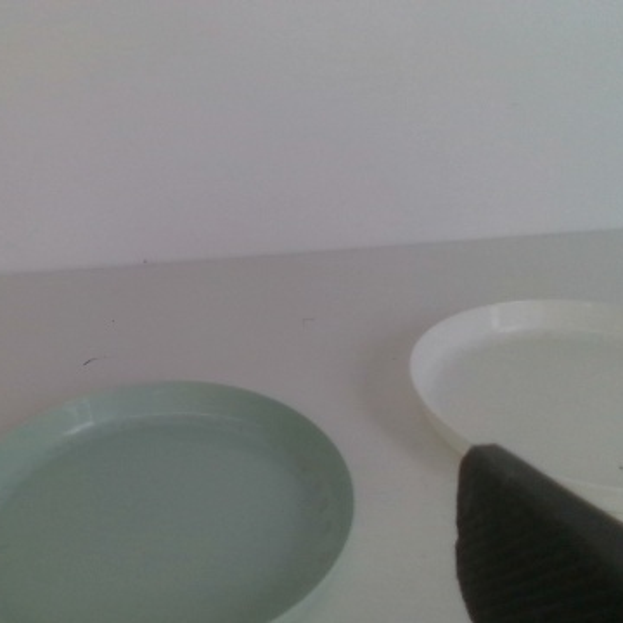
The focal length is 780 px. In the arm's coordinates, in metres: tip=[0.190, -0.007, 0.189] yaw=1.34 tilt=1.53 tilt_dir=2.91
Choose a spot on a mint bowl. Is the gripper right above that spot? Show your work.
Mint bowl: pixel (165, 502)
Going straight down, the gripper lands: below the picture
Offset right in the picture: about -0.029 m
Offset up in the picture: about 0.213 m
Picture right, in the arm's axes = (cos(yaw), sin(yaw)) = (cos(1.34), sin(1.34)) = (0.229, 0.973)
Picture up, in the arm's axes = (-sin(yaw), cos(yaw)) = (-0.973, 0.229)
Move = offset right * picture right + offset up * picture up = -0.029 * (0.229, 0.973) + 0.213 * (-0.973, 0.229) = (-0.214, 0.021) m
Goal = tip + move = (0.190, -0.007) + (-0.214, 0.021) = (-0.024, 0.014) m
Length of the move = sqrt((-0.214)^2 + 0.021^2) = 0.215 m
Lined up (within 0.02 m)? 0.215 >= 0.02, so no
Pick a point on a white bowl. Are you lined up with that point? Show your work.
White bowl: pixel (590, 398)
Going straight down, the gripper lands: below the picture
Offset right in the picture: about 0.208 m
Offset up in the picture: about 0.281 m
Picture right, in the arm's axes = (cos(yaw), sin(yaw)) = (cos(1.34), sin(1.34)) = (0.229, 0.973)
Picture up, in the arm's axes = (-sin(yaw), cos(yaw)) = (-0.973, 0.229)
Move = offset right * picture right + offset up * picture up = 0.208 * (0.229, 0.973) + 0.281 * (-0.973, 0.229) = (-0.226, 0.267) m
Goal = tip + move = (0.190, -0.007) + (-0.226, 0.267) = (-0.036, 0.260) m
Length of the move = sqrt((-0.226)^2 + 0.267^2) = 0.350 m
Lined up (within 0.02 m)? 0.350 >= 0.02, so no
